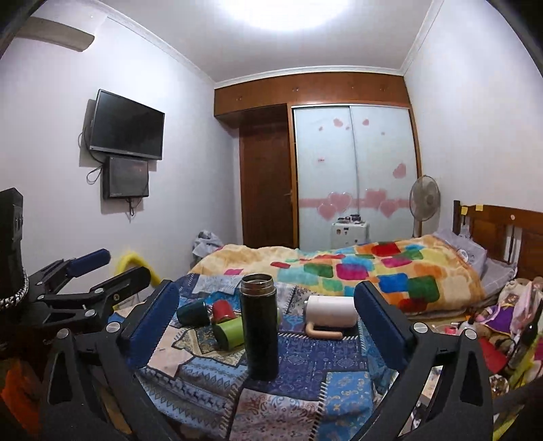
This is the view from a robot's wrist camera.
[request] Quick one: depth of the dark teal cup near column 192, row 312?
[reply] 0.51 metres
[request] Compare pixel column 392, row 220 with the tan handle near column 325, row 334: which one is closer to the camera?
[reply] the tan handle near column 325, row 334
[request] Is it the case that pixel column 390, row 221 lies farther from the camera than pixel column 160, row 359?
[reply] yes
